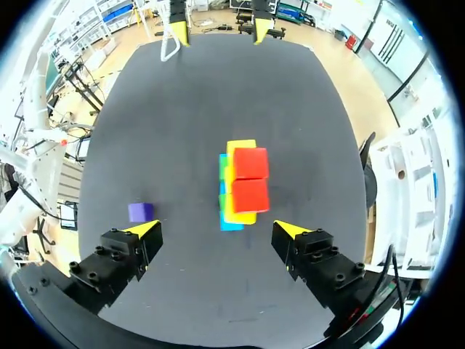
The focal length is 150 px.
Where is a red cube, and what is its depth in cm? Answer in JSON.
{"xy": [251, 160], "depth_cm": 13.9}
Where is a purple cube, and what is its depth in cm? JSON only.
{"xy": [141, 211], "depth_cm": 20.8}
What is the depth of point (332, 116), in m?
0.294
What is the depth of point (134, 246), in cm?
6.3
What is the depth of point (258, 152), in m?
0.141
